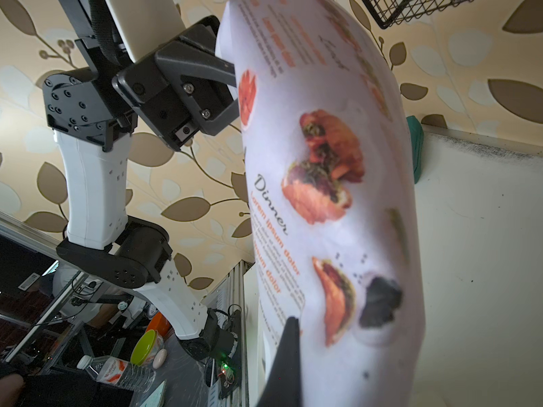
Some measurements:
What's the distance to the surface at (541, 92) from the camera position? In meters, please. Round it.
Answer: About 0.28 meters.
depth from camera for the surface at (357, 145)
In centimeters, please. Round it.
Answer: That's 7 centimeters.
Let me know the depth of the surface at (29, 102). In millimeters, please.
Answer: I'd say 659 millimeters.
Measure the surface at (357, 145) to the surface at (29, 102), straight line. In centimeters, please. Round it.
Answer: Approximately 90 centimeters.
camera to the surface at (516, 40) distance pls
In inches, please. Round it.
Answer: The surface at (516, 40) sits about 10 inches away.
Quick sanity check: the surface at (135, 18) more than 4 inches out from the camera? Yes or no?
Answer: yes
